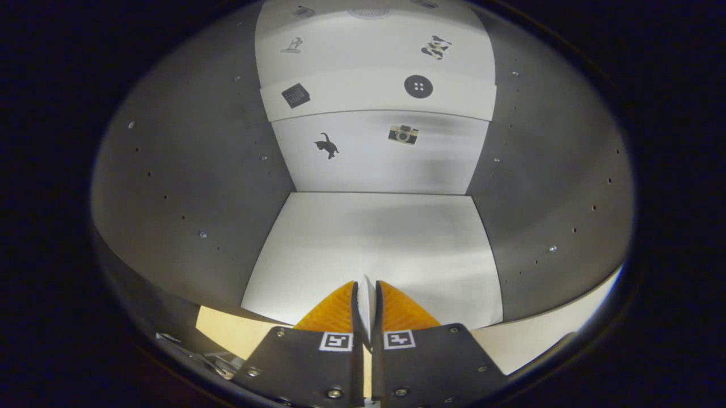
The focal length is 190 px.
Operator: For the log: distance between the cat seen at (328, 146) and the button seen at (418, 86)? Roughly is fine. Reply in plain English.
Robot: About 165 millimetres apart.
Operator: which one closer to camera, the cat seen at (328, 146) or the button seen at (418, 86)? Reply in plain English.
Robot: I'd say the button.
Operator: Find the distance between the white back panel seen at (380, 153) and the camera. Roughly is fine. Reply in plain English.
Robot: Its depth is about 265 millimetres.
Operator: Roughly how far is pixel (350, 277) from the white back panel seen at (380, 153) in the actual scene? Roughly is fine. Reply in plain English.
Robot: Looks like 203 millimetres.
